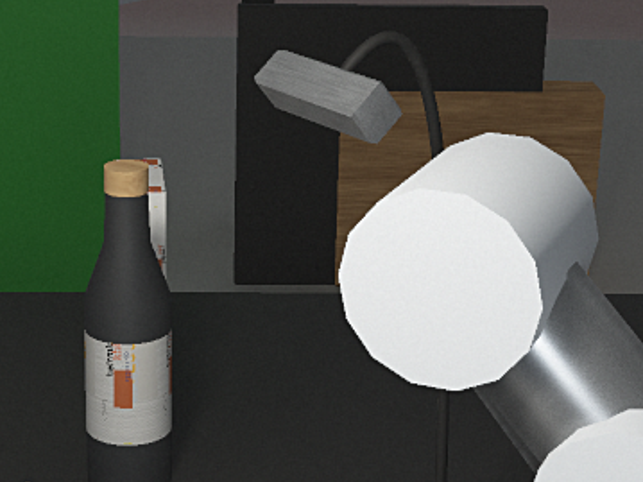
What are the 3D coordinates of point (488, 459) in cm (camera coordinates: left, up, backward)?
(-12.2, -16.0, -119.5)

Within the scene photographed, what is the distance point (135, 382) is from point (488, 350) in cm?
41.4

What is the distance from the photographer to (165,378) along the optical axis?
1110 millimetres

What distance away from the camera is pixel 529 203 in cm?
74.0

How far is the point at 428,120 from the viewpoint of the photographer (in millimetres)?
928

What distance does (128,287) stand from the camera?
1.076m

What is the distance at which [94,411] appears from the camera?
1110mm

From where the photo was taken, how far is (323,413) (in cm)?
126.0

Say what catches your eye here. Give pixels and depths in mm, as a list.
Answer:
- bottle (128, 346): 1084 mm

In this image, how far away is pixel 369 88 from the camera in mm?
840

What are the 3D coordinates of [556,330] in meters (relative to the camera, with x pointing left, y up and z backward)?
(-0.107, -0.041, -0.744)

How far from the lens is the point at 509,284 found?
0.720 m
